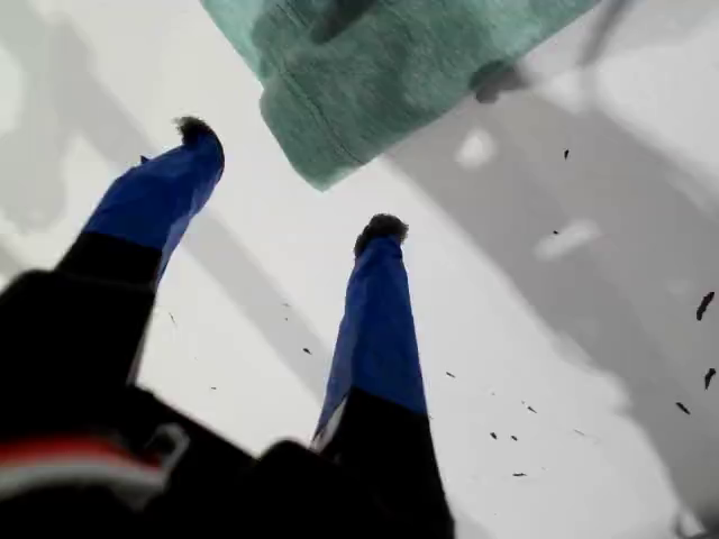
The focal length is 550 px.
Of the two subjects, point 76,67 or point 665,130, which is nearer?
point 665,130

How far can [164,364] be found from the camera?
0.999ft

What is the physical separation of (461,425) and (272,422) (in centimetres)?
11.0

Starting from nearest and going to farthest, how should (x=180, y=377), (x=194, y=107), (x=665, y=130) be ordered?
(x=665, y=130) → (x=194, y=107) → (x=180, y=377)

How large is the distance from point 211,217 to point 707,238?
16.7 cm

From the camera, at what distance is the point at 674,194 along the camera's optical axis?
0.15 meters

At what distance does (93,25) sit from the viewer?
0.19 meters

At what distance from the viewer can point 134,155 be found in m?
0.21

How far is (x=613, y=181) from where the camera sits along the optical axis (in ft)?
0.49

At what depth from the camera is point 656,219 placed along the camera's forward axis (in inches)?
5.98

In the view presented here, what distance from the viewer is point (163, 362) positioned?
30.3 cm

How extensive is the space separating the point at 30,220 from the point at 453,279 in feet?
0.67

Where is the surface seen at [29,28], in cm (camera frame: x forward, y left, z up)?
(19.6, 11.5, 8.5)

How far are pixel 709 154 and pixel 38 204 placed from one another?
0.26 metres

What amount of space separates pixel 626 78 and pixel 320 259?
0.12 meters

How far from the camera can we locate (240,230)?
217 millimetres

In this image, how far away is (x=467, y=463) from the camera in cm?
25.2

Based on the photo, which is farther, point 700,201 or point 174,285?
point 174,285

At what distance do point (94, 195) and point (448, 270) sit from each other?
0.507 ft

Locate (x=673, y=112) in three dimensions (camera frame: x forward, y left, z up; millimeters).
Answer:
(135, -77, 38)

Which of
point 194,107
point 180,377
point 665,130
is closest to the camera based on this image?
point 665,130

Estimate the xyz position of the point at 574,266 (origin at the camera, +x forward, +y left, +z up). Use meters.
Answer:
(0.171, -0.068, 0.001)

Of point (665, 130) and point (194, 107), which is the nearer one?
point (665, 130)
